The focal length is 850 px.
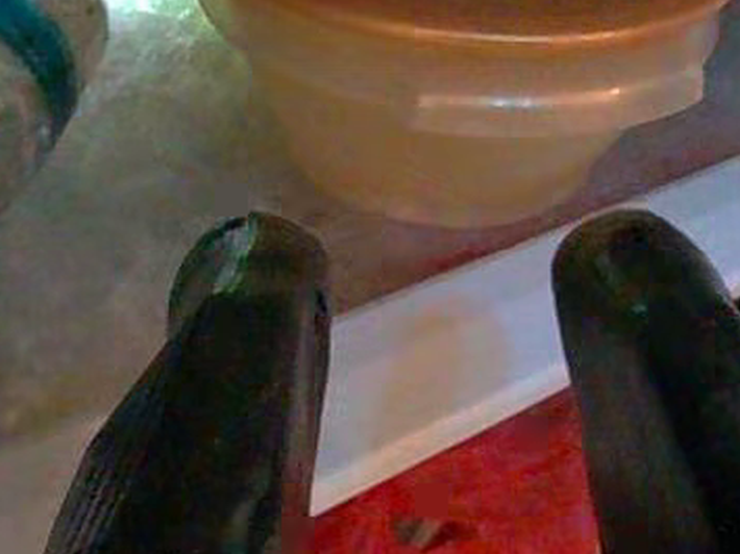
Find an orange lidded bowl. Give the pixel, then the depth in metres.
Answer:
(467, 32), 0.162 metres

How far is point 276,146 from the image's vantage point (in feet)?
0.727

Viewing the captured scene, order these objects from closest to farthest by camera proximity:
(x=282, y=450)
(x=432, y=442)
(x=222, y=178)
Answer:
(x=282, y=450) → (x=432, y=442) → (x=222, y=178)

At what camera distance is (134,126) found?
0.226 meters

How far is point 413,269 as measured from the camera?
0.623 ft

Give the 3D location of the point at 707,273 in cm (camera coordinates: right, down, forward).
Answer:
(3.4, 0.0, 8.4)

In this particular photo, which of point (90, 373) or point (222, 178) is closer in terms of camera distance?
point (90, 373)

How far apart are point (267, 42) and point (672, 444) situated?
0.131m

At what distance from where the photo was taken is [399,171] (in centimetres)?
18.5

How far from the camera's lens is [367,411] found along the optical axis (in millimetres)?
158

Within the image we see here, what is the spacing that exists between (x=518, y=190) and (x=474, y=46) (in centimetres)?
4.3

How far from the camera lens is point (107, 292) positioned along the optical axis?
17.8cm

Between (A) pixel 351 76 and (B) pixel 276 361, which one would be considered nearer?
(B) pixel 276 361

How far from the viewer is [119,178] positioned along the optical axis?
20.9cm

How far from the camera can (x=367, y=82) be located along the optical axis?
166 mm

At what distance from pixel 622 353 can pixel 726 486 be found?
19 millimetres

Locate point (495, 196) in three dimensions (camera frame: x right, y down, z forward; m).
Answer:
(0.029, -0.019, 0.194)

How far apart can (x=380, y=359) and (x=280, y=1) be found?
7.4 centimetres
